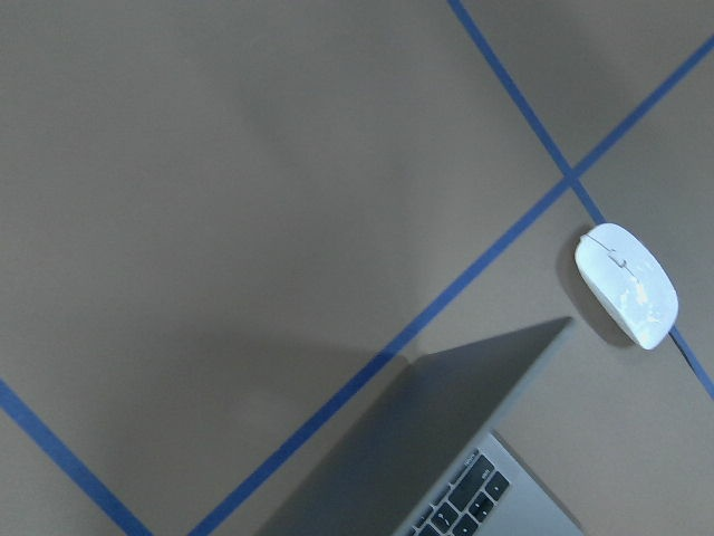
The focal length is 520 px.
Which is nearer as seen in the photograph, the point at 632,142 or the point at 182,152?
the point at 182,152

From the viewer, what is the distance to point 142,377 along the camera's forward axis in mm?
316

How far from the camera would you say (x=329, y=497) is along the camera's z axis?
0.942ft

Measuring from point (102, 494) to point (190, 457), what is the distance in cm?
5.2

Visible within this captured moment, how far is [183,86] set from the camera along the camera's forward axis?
0.334 m

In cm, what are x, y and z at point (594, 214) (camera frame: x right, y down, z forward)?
(19.8, -4.6, 43.3)

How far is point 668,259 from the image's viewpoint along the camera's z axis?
18.04 inches

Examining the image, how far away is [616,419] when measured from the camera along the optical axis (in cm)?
42.6

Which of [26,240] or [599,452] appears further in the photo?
[599,452]

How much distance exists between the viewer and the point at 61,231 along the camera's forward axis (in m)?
0.307

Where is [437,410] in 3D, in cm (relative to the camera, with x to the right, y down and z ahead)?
(4.2, 7.2, 26.8)

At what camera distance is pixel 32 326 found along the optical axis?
300 millimetres

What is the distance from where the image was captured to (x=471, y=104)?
40.1 centimetres

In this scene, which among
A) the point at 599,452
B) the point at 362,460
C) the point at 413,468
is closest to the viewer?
the point at 413,468

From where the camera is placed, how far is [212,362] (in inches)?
12.98

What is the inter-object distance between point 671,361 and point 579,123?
22.0 cm

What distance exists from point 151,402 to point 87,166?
0.486 feet

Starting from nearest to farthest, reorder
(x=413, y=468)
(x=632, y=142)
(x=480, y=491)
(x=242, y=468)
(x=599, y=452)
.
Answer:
(x=413, y=468), (x=242, y=468), (x=480, y=491), (x=599, y=452), (x=632, y=142)

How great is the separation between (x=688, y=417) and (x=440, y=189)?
0.302 metres

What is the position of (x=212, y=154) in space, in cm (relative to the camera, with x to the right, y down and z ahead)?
(-9.4, -7.5, 33.7)

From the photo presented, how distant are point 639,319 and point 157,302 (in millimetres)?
361

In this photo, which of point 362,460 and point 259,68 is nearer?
point 362,460

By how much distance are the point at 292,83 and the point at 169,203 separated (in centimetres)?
11.8
